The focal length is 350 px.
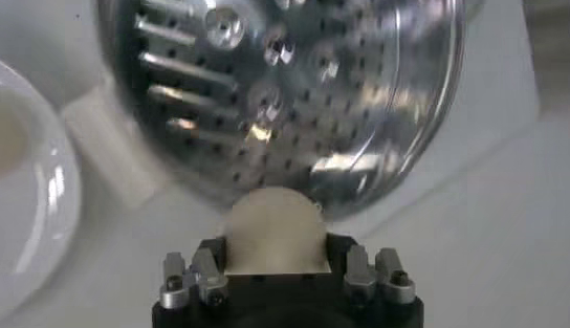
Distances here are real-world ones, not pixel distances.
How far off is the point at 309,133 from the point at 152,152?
158 mm

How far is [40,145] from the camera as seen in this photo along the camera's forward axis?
0.362 m

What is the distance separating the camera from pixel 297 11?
1.069 feet

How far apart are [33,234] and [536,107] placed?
907 millimetres

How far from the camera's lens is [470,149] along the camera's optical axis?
0.666 metres

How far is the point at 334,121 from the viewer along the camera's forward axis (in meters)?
0.352

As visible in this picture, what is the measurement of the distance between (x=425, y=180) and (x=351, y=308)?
52.8 centimetres

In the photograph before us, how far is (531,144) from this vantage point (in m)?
0.744

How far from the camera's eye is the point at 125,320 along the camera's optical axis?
1.430 ft

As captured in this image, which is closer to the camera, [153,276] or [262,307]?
[262,307]

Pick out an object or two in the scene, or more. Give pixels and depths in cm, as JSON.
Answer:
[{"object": "tray", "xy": [287, 77], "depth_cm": 33.0}, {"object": "bun", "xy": [276, 233], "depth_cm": 22.9}]

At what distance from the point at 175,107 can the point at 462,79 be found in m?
0.545

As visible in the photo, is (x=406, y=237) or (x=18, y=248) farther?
(x=406, y=237)

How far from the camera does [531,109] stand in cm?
73.0

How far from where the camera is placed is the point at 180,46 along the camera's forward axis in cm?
28.6

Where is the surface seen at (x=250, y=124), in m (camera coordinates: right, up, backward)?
(-0.032, 0.037, -0.320)

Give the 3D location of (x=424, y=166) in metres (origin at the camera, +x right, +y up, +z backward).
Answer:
(0.247, -0.004, -0.622)

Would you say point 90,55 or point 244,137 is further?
point 90,55
